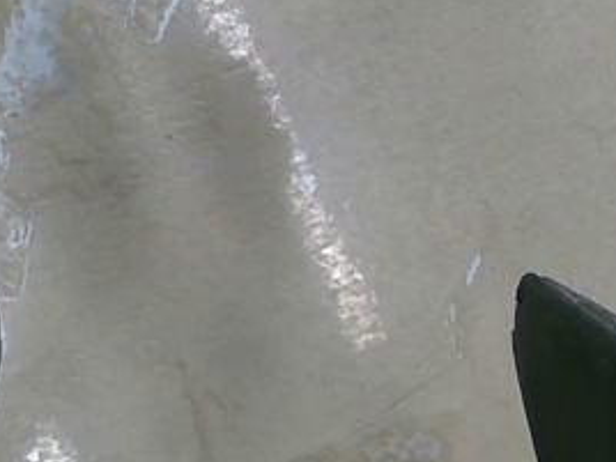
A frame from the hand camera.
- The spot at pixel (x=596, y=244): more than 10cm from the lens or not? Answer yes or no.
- yes
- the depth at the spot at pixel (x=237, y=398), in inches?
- 10.3in
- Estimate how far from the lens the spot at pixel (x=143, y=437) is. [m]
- 0.259m
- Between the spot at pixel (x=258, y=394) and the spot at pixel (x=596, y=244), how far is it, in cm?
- 11.0cm
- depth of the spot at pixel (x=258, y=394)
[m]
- 0.263m
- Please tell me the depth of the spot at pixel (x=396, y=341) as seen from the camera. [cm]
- 26.8cm
